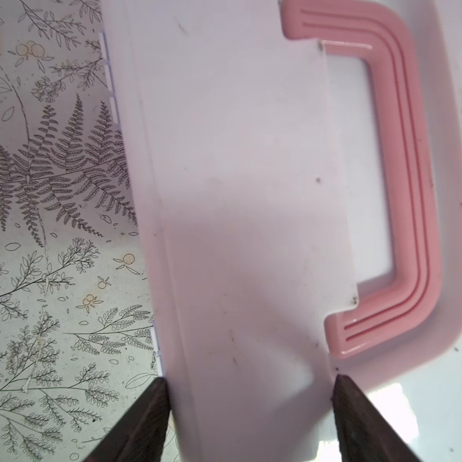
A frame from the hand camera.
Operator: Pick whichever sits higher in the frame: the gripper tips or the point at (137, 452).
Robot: the gripper tips
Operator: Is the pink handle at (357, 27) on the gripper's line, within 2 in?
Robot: no
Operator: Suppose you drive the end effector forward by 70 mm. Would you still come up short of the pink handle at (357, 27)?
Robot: no
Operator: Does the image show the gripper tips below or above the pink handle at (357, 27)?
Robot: below
